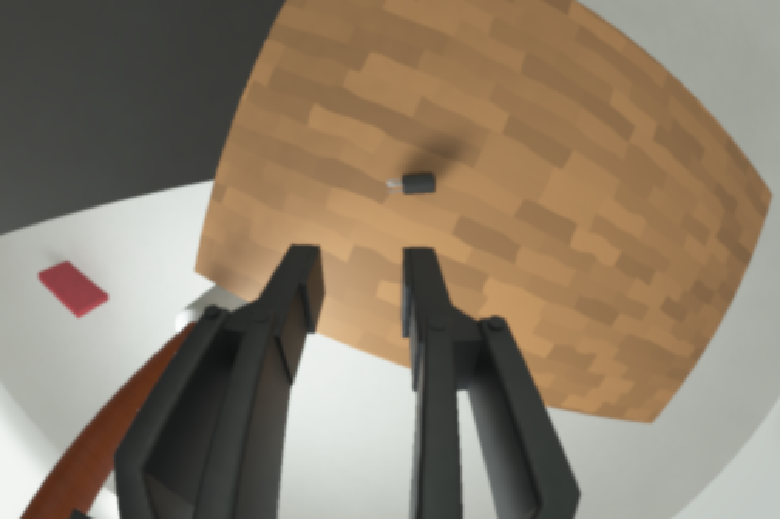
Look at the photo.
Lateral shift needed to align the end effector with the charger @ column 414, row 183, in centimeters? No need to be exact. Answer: right by 3cm
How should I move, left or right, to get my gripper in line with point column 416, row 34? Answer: right
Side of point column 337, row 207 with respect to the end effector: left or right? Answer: left
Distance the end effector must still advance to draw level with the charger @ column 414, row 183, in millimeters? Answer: 230mm
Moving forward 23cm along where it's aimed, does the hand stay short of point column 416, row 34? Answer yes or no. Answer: yes
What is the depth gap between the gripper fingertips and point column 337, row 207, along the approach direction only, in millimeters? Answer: 261mm
